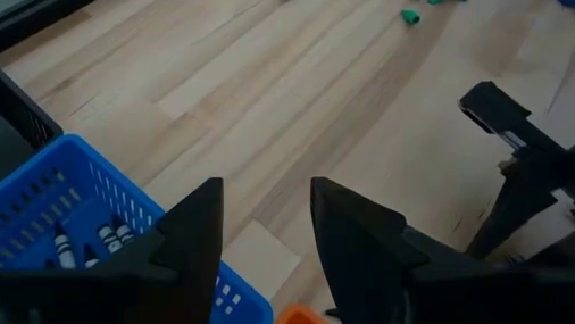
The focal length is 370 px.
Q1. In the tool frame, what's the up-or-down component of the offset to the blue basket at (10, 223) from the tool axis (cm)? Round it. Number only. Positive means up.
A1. -6

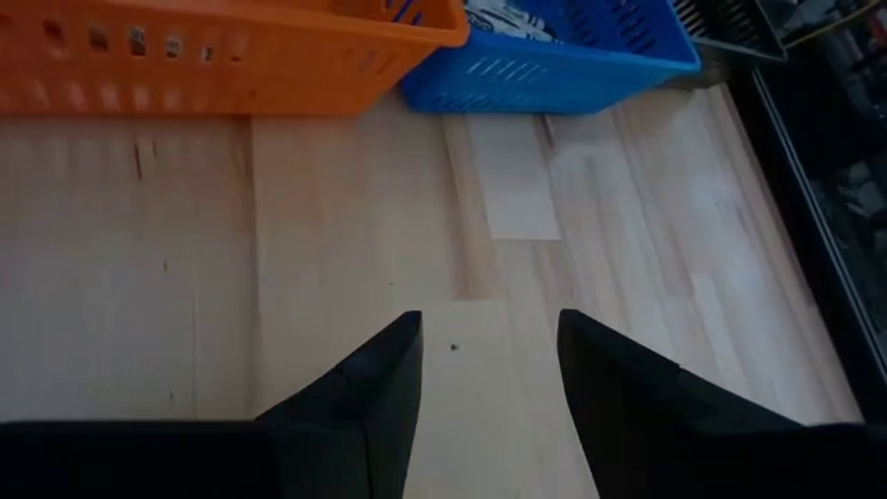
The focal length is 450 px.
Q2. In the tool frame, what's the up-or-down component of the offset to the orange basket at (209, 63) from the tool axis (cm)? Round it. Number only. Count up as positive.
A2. 6

